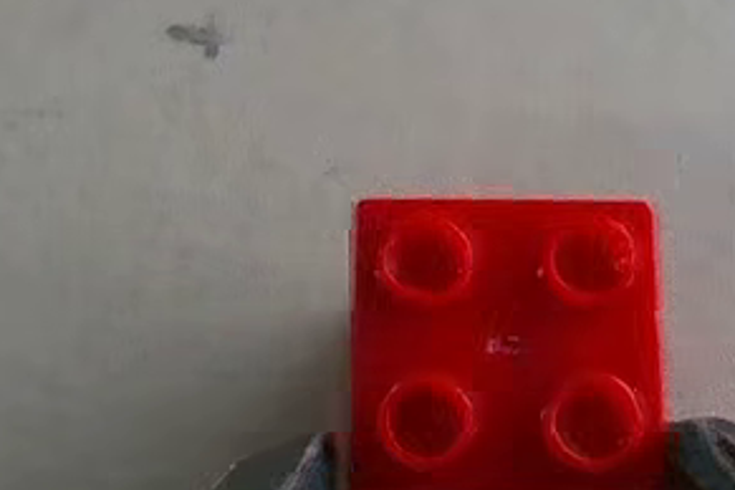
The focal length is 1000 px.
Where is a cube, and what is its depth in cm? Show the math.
Position in the image: (508, 344)
Opposite edges: (352, 354), (663, 354)
Apparent size = 663 − 352 = 311 px
True size ≈ 3.0 cm
Distance from the camera = focal length × true size / apparent size = 1000 × 3.0 / 311 = 9.6 cm
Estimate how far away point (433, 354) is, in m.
0.096
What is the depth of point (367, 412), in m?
0.095
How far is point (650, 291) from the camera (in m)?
0.097
